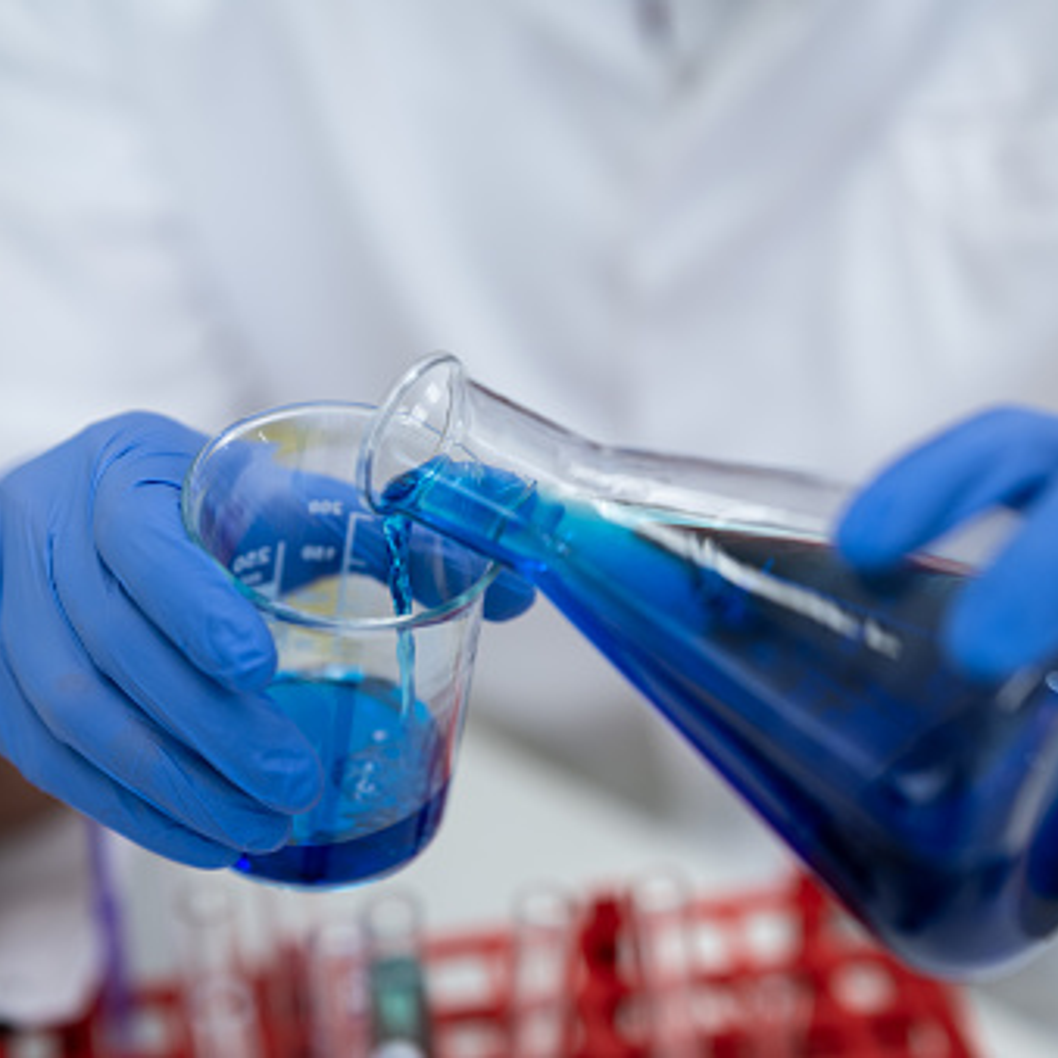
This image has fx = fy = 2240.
At what distance from the camera does the surface at column 813, row 588 appear? 16.2 inches.
The surface at column 884, row 688 to the blue nitrile glove at column 120, row 650, how far? 6.3 inches.
What's the distance to the blue nitrile glove at column 120, row 650 from the camera position? 18.2 inches.
